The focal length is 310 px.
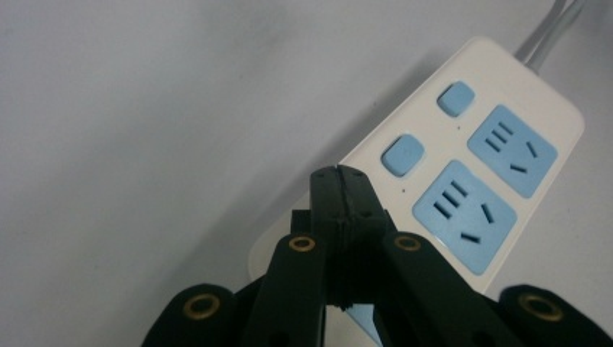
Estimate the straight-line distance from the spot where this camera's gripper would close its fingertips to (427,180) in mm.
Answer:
41

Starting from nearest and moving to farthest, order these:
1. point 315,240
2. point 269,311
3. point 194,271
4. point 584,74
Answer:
point 269,311 → point 315,240 → point 194,271 → point 584,74

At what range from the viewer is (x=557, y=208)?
0.166 m

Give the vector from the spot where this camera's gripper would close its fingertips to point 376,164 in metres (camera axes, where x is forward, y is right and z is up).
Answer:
(0.010, 0.018, 0.011)

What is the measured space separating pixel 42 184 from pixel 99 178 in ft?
0.067

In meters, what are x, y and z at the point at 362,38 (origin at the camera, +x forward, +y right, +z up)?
(0.184, 0.033, 0.080)

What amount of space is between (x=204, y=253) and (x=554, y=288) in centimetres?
16.4

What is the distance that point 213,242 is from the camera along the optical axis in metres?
0.130

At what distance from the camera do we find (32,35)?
0.482ft

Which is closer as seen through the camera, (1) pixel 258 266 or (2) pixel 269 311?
(2) pixel 269 311

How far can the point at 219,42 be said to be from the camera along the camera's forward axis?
6.48 inches

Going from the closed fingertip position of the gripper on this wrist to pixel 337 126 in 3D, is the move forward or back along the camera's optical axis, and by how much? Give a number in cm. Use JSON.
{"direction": "forward", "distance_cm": 4.6}

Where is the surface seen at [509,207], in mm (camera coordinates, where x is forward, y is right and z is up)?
(127, 82, -14)

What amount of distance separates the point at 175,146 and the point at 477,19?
20.8cm

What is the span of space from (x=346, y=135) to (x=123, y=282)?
0.116 metres

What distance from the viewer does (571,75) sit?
0.205m

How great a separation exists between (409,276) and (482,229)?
0.253 feet

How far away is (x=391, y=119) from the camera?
5.22 inches

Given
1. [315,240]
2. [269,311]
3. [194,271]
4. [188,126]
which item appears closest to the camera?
[269,311]

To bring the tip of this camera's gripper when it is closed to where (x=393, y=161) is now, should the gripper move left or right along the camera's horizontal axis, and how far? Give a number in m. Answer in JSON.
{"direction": "right", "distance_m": 0.025}

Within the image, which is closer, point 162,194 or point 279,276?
point 279,276

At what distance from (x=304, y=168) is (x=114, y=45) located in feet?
0.365

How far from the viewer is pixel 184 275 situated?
0.405 ft

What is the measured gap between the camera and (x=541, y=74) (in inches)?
7.92

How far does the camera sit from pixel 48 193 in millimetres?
125

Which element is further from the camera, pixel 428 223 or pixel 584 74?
pixel 584 74

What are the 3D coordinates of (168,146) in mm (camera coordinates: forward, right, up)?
(140, -62, 12)
